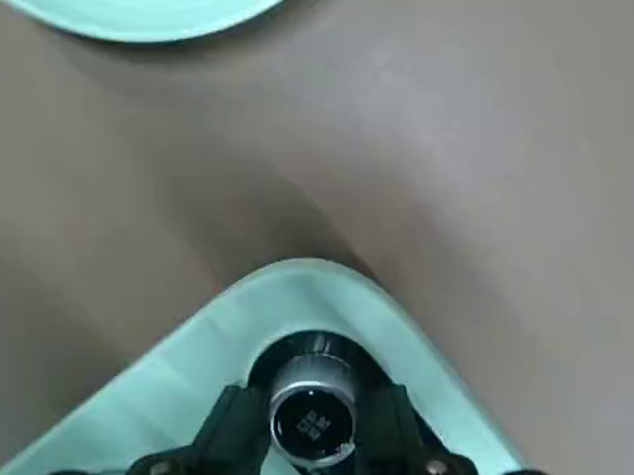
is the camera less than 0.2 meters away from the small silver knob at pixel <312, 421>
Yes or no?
yes
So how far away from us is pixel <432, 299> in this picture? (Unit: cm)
22.1 centimeters
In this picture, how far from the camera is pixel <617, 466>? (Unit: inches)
8.9 inches
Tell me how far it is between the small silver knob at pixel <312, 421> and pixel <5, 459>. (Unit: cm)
19.9 centimeters
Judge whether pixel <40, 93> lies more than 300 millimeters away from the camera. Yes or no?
no
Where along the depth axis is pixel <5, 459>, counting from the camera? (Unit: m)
0.254 meters
